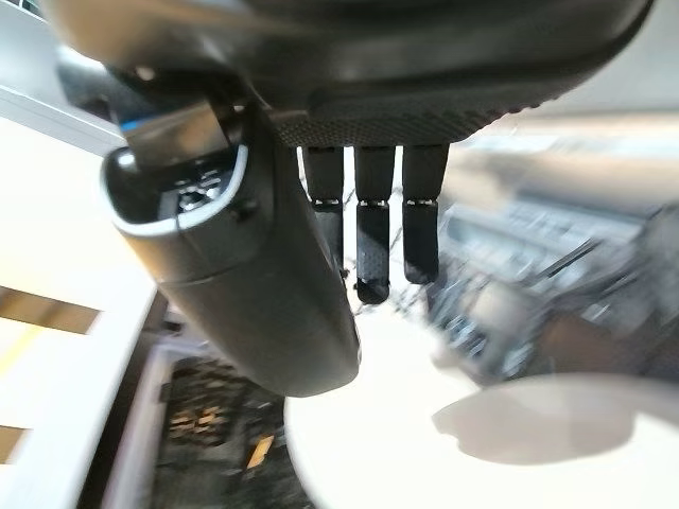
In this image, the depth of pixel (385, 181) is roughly 0.13 meters.
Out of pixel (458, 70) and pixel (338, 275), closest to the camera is pixel (458, 70).
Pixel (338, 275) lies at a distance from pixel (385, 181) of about 0.06 meters.
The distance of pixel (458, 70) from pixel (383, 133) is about 0.03 meters.
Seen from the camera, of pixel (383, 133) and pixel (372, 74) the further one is pixel (383, 133).
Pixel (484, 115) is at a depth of 0.07 meters.
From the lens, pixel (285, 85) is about 0.05 meters away.
